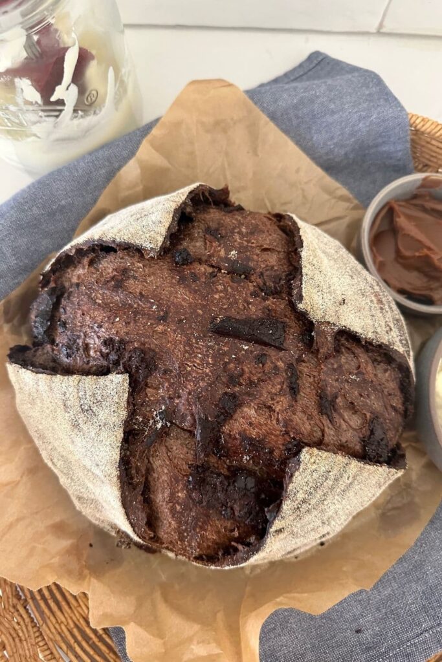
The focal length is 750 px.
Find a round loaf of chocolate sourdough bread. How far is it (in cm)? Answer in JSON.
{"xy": [213, 379], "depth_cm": 38.0}
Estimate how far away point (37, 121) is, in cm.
45.8
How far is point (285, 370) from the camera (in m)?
0.39
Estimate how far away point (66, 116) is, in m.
0.46
